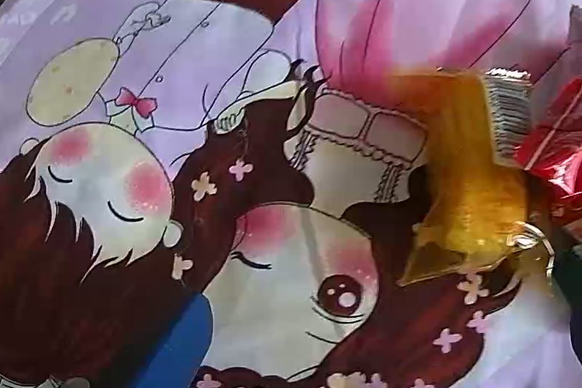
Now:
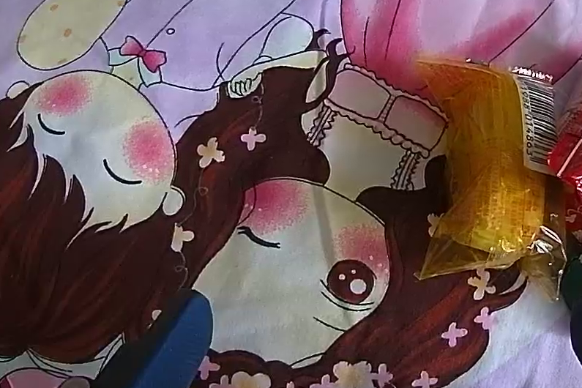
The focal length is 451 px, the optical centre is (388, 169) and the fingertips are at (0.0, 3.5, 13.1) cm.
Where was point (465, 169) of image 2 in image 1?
[439, 174]
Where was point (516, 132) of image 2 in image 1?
[484, 131]
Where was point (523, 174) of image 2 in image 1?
[495, 172]
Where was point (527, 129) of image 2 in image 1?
[495, 126]
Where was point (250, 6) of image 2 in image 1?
[230, 47]
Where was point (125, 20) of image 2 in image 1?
[118, 73]
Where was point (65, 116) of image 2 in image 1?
[72, 165]
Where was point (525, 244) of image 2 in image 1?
[505, 242]
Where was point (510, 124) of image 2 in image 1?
[478, 124]
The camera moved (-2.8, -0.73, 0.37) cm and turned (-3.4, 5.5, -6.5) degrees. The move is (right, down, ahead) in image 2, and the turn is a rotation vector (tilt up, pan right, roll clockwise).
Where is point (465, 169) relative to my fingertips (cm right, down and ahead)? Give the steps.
Match in image 1: (439, 174)
Lens distortion: small
Without the rotation = (439, 174) rotated by (3.4, -5.5, 6.5) degrees = (396, 151)
Parallax in x = 396 - 465 = -69 px
Pixels from centre = 396 - 388 = 8 px
Depth = (focal length × move right - pixels from centre × move ahead) / parallax = (451 × (-2.8) - 8 × 0.37) / (-69) = (-1262.8 - 2.96) / (-69) = -1265.76 / (-69) = 18.3 cm
Right of the camera = (x - centre x) × depth / focal length = (465 - 388) × 18.3 / 451 = 3.1 cm
Down from the camera = (y - centre y) × depth / focal length = (169 - 169) × 18.3 / 451 = 0.0 cm
From the fingertips = (right, down, depth) - fingertips = (3.1, 0.0, 18.3) - (0.0, 3.5, 13.1) = (3.1, -3.5, 5.2) cm
Between the fingers? no
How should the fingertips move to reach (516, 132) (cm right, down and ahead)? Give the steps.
Match in image 1: (484, 131)
Lens distortion: small
Without the rotation = (484, 131) rotated by (3.4, -5.5, 6.5) degrees = (445, 113)
Parallax in x = 445 - 516 = -71 px
Pixels from centre = 445 - 388 = 57 px
Depth = (focal length × move right - pixels from centre × move ahead) / parallax = (451 × (-2.8) - 57 × 0.37) / (-71) = (-1262.8 - 21.09) / (-71) = -1283.89 / (-71) = 18.1 cm
Right of the camera ≈ 5.3 cm
Down from the camera ≈ -1.5 cm
From the fingertips = (right, down, depth) - fingertips = (5.3, -1.5, 18.1) - (0.0, 3.5, 13.1) = (5.3, -5.0, 5.0) cm
Between the fingers? no
